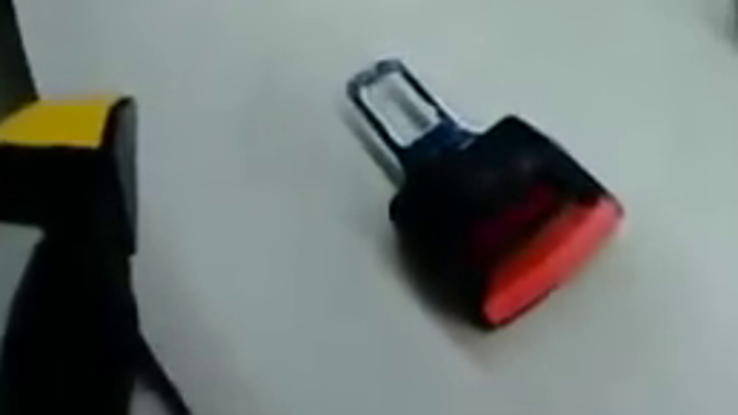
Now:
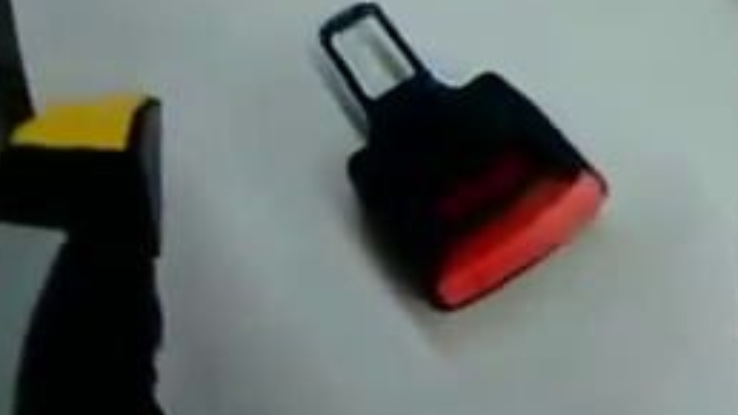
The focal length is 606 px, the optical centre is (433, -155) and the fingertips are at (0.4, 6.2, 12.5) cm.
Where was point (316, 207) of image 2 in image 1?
[356, 245]
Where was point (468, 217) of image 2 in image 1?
[503, 244]
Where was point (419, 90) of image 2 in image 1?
[445, 136]
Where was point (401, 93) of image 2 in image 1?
[429, 140]
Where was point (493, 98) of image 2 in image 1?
[515, 139]
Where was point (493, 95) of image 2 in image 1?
[515, 136]
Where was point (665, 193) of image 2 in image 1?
[671, 218]
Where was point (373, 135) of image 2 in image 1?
[406, 180]
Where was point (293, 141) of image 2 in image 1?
[328, 188]
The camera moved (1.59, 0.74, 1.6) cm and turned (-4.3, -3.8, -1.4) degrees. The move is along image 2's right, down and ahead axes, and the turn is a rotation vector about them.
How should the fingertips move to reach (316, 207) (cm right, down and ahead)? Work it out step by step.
Match in image 1: (356, 245)
Lens distortion: large, but it mostly cancels out here
Corrected for the turn = (356, 245) rotated by (4.3, 3.8, 1.4) degrees = (390, 179)
Disparity in x = 390 - 316 = 74 px
Pixels from centre = 390 - 433 = -43 px
Depth = (focal length · move right - pixels from centre · move ahead) / disparity = (606 · 1.59 - (-43) · 1.6) / 74 = (963.54 - (-68.8)) / 74 = 1032.34 / 74 = 14.0 cm
Right of the camera ≈ -3.1 cm
Down from the camera ≈ 9.8 cm
From the fingertips = (right, down, depth) - fingertips = (-3.1, 9.8, 14.0) - (0.4, 6.2, 12.5) = (-3.5, 3.6, 1.5) cm
Is that point where the fingertips would close? no
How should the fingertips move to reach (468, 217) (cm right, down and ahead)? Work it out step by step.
Match in image 1: (503, 244)
Lens distortion: too large to triangulate
Estimated depth ≈ 11.3 cm
Right of the camera ≈ 0.8 cm
Down from the camera ≈ 8.0 cm
From the fingertips = (right, down, depth) - fingertips = (0.8, 8.0, 11.3) - (0.4, 6.2, 12.5) = (0.4, 1.8, -1.2) cm
Is that point where the fingertips would close? no
